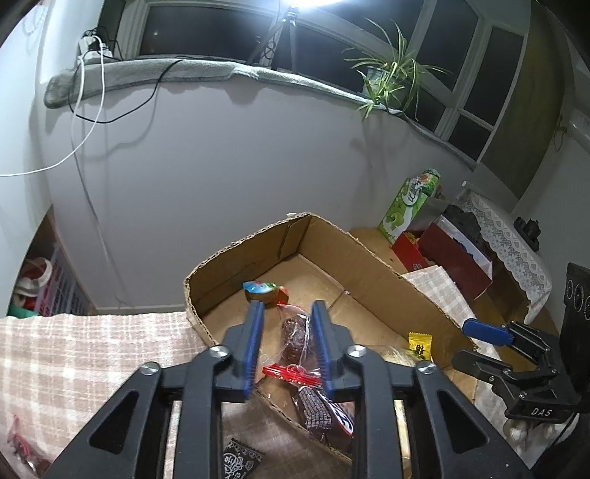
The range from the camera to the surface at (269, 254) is 0.24 m.
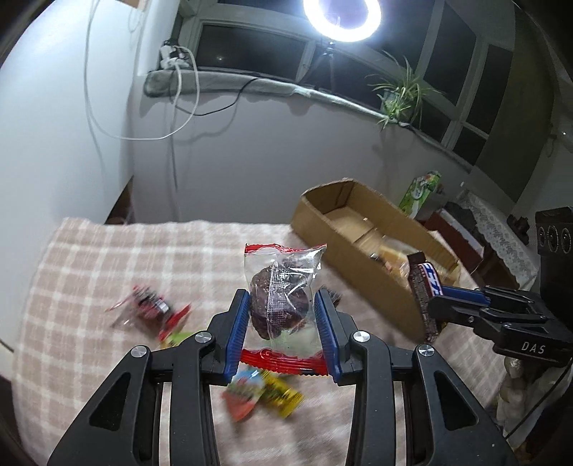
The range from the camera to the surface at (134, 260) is 0.22 m.
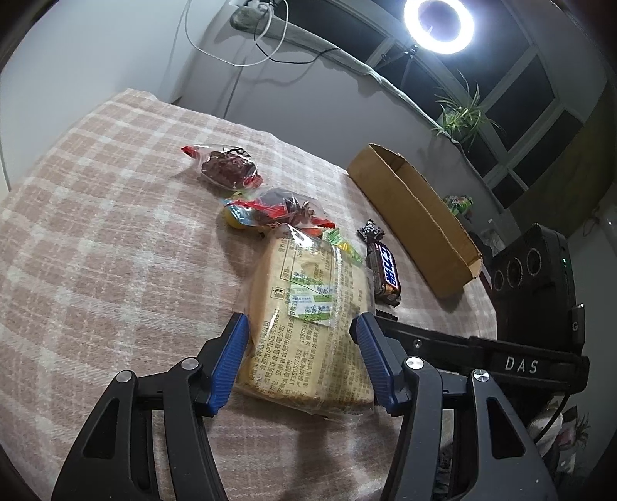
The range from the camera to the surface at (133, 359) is 0.09 m.
